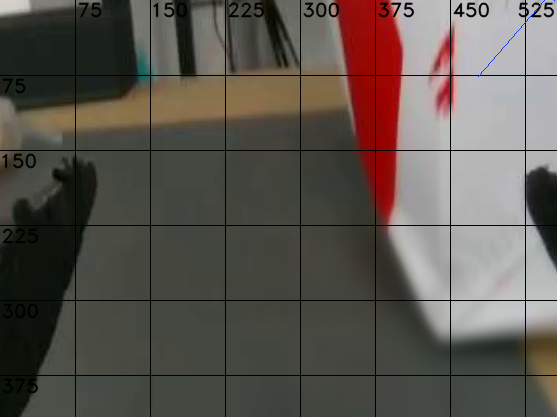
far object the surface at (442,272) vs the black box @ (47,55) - The black box @ (47,55)
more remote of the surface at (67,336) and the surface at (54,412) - The surface at (67,336)
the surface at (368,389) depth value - 0.221 m
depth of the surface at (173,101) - 0.672 m
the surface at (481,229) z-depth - 0.188 m
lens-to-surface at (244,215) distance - 0.369 m
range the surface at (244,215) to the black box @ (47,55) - 0.435 m
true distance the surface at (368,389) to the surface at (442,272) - 0.053 m
